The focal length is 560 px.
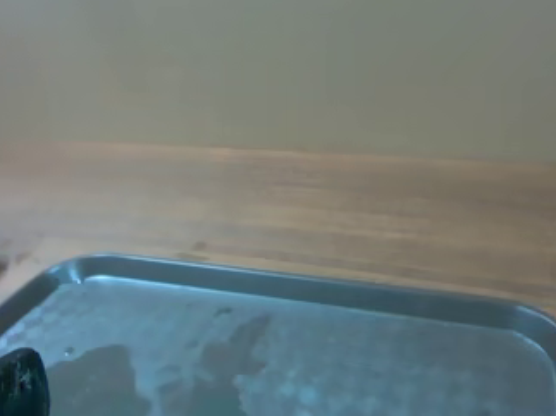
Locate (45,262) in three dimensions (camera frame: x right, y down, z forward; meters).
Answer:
(-0.207, 0.048, 0.519)

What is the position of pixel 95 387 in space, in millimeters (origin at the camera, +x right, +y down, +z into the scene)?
(-114, 113, 367)

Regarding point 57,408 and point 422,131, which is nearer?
point 57,408

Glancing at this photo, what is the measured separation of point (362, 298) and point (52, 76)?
581mm

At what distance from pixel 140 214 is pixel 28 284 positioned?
143mm

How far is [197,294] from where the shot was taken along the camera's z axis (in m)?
0.44

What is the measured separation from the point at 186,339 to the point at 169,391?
46mm

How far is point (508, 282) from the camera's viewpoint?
16.00 inches

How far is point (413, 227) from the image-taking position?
0.49 meters

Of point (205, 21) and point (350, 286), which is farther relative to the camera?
point (205, 21)

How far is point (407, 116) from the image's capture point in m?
0.61

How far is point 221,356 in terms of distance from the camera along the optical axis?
0.38 meters

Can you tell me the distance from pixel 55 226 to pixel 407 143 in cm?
38.3

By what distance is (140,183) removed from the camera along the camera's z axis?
2.144 feet

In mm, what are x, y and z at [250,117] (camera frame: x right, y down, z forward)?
(-33, -112, 687)

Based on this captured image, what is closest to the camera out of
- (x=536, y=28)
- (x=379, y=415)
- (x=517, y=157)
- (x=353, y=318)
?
(x=379, y=415)

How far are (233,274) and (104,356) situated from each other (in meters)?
0.11

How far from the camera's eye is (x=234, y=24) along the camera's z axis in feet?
2.08

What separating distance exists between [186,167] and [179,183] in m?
0.04

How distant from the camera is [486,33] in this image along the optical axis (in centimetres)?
53.1

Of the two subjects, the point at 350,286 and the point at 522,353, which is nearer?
the point at 522,353

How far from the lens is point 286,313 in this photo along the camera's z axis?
16.00 inches

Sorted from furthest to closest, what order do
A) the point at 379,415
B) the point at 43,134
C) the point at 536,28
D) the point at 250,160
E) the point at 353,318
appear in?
the point at 43,134 > the point at 250,160 > the point at 536,28 > the point at 353,318 > the point at 379,415
